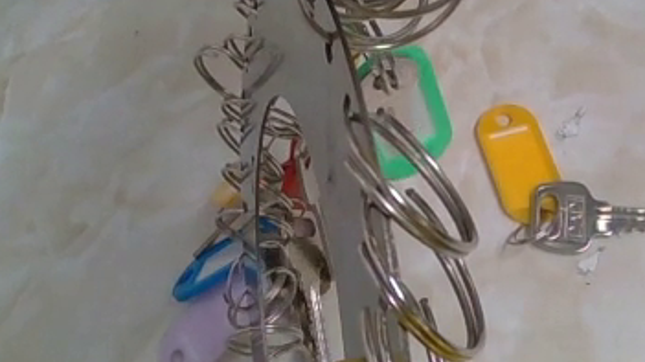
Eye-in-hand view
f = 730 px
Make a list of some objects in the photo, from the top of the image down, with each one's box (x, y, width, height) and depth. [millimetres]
1. green key tag: [356, 46, 96, 134], 274 mm
2. yellow key tag: [476, 105, 84, 117], 257 mm
3. yellow key tag: [211, 182, 30, 27], 266 mm
4. silver key ring: [360, 195, 125, 167], 93 mm

